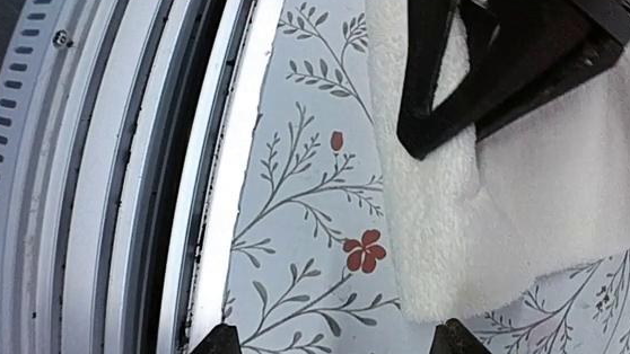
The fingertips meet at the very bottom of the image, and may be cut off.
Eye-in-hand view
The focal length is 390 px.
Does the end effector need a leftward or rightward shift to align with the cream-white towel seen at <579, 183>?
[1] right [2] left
1

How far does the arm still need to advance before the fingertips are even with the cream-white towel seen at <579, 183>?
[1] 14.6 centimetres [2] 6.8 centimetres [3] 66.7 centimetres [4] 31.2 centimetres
2

